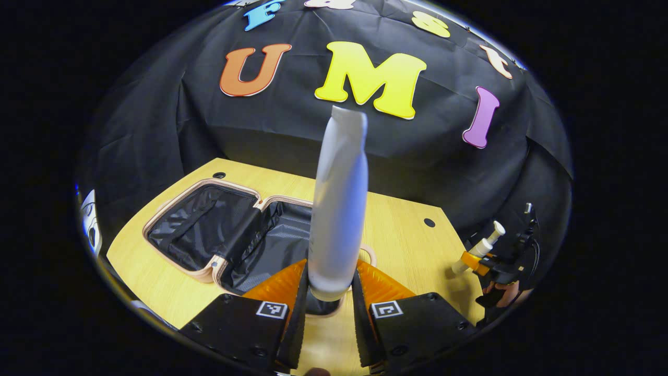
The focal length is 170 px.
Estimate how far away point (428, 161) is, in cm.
53.5
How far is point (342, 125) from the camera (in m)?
0.077
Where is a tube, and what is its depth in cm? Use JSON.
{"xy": [338, 203], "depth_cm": 8.3}
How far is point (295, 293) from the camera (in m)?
0.082
